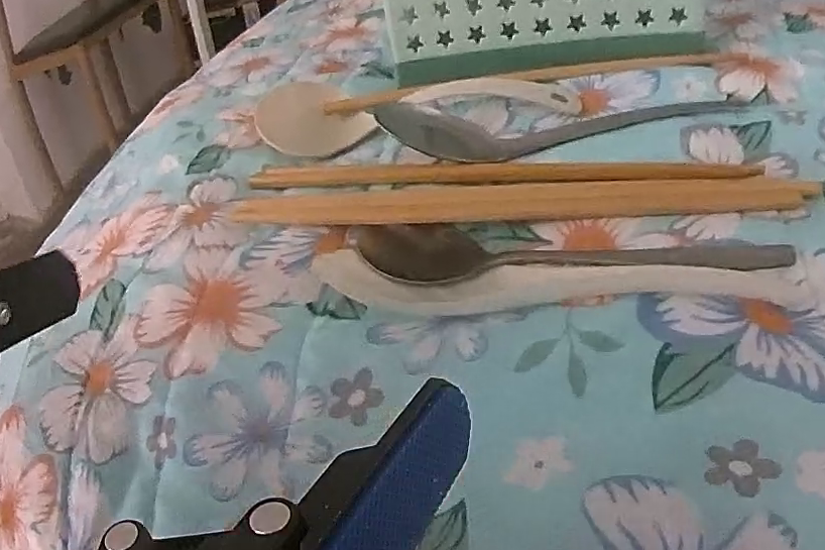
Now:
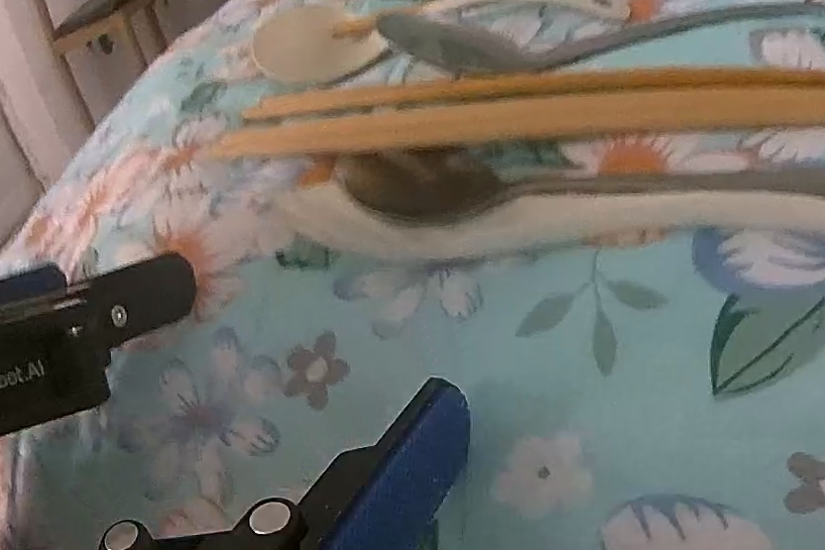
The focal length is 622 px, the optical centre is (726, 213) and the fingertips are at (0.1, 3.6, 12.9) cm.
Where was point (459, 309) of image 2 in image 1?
[470, 352]
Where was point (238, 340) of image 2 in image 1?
[285, 372]
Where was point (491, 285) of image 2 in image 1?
[492, 334]
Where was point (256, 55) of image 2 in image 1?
[259, 126]
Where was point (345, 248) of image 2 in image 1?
[370, 303]
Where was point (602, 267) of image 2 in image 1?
[573, 322]
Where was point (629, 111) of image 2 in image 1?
[584, 199]
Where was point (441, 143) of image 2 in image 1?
[435, 220]
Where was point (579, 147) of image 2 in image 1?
[546, 227]
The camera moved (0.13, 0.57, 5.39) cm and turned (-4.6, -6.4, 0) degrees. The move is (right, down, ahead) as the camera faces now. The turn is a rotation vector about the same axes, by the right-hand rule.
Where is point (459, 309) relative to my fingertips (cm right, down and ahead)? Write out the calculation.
Same point in image 1: (470, 352)
Lens distortion: too large to triangulate
Estimated depth ≈ 12.4 cm
Right of the camera ≈ -5.7 cm
Down from the camera ≈ 2.1 cm
From the fingertips = (right, down, depth) - fingertips = (-5.7, 2.1, 12.4) - (0.1, 3.6, 12.9) = (-5.8, -1.5, -0.5) cm
Between the fingers? no
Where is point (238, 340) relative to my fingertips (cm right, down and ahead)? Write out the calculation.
Same point in image 1: (285, 372)
Lens distortion: too large to triangulate
Estimated depth ≈ 11.2 cm
Right of the camera ≈ -11.6 cm
Down from the camera ≈ 3.0 cm
From the fingertips = (right, down, depth) - fingertips = (-11.6, 3.0, 11.2) - (0.1, 3.6, 12.9) = (-11.7, -0.6, -1.7) cm
Between the fingers? no
